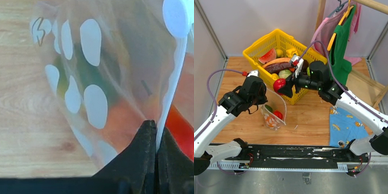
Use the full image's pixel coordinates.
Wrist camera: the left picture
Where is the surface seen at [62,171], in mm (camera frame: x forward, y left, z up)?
(381, 40, -92)

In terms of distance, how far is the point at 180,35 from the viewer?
10.5 cm

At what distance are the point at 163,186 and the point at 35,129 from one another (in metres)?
0.312

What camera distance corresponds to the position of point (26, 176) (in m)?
0.397

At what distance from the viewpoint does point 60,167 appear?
38.0cm

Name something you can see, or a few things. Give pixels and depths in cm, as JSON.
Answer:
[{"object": "white zipper slider", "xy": [183, 11], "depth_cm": 10.0}]

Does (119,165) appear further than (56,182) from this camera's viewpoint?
Yes

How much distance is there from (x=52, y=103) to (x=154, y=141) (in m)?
0.267

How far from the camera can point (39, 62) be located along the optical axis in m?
0.367

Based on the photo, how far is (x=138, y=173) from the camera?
0.083 metres

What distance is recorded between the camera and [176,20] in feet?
0.342

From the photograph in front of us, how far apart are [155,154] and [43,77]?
0.282m

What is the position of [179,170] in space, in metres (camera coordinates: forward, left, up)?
(0.085, -0.024, -0.022)

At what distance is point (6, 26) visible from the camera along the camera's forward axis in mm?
362

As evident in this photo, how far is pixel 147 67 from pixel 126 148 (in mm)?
51

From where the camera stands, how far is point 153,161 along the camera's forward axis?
0.096m
